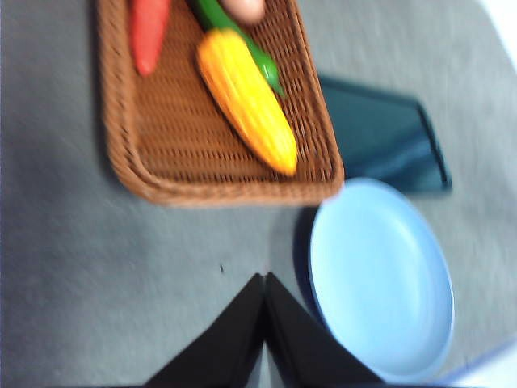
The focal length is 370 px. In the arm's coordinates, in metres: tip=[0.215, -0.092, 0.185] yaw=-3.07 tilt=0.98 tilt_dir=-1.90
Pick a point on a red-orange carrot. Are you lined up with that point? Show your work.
Red-orange carrot: at (149, 33)
Where the gripper would land if lowered straight down: (141, 345)
Offset right in the image ≈ -0.043 m (as if seen from straight overhead; perspective puts the point's pixel right of the landing spot)
Offset up in the image ≈ 0.234 m
Image right, in the arm's axes = (cos(yaw), sin(yaw)) = (cos(-3.07), sin(-3.07)) = (-0.997, -0.072)
Image up, in the arm's axes = (-sin(yaw), cos(yaw)) = (0.072, -0.997)
Move = offset right · image right + offset up · image up = -0.043 · (-0.997, -0.072) + 0.234 · (0.072, -0.997) = (0.060, -0.230) m
Target = tip + move = (0.215, -0.092) + (0.060, -0.230) = (0.275, -0.322) m
Distance to move = √(0.060² + (-0.230)²) = 0.238 m
Lined up (within 0.02 m)? 0.238 ≥ 0.02, so no
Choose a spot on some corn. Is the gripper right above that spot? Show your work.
Corn: at (246, 99)
Where the gripper would land if lowered straight down: (141, 345)
Offset right in the image ≈ 0.042 m
Offset up in the image ≈ 0.192 m
Image right, in the arm's axes = (cos(yaw), sin(yaw)) = (cos(-3.07), sin(-3.07)) = (-0.997, -0.072)
Image up, in the arm's axes = (-sin(yaw), cos(yaw)) = (0.072, -0.997)
Move = offset right · image right + offset up · image up = 0.042 · (-0.997, -0.072) + 0.192 · (0.072, -0.997) = (-0.028, -0.194) m
Target = tip + move = (0.215, -0.092) + (-0.028, -0.194) = (0.187, -0.286) m
Distance to move = √((-0.028)² + (-0.194)²) = 0.196 m
Lined up (within 0.02 m)? 0.196 ≥ 0.02, so no
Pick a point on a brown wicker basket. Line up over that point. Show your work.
Brown wicker basket: at (130, 154)
Where the gripper would land if lowered straight down: (141, 345)
Offset right in the image ≈ -0.041 m
Offset up in the image ≈ 0.099 m
Image right, in the arm's axes = (cos(yaw), sin(yaw)) = (cos(-3.07), sin(-3.07)) = (-0.997, -0.072)
Image up, in the arm's axes = (-sin(yaw), cos(yaw)) = (0.072, -0.997)
Move = offset right · image right + offset up · image up = -0.041 · (-0.997, -0.072) + 0.099 · (0.072, -0.997) = (0.048, -0.096) m
Target = tip + move = (0.215, -0.092) + (0.048, -0.096) = (0.263, -0.188) m
Distance to move = √(0.048² + (-0.096)²) = 0.107 m
Lined up to begin with (within 0.02 m)? 0.107 ≥ 0.02, so no
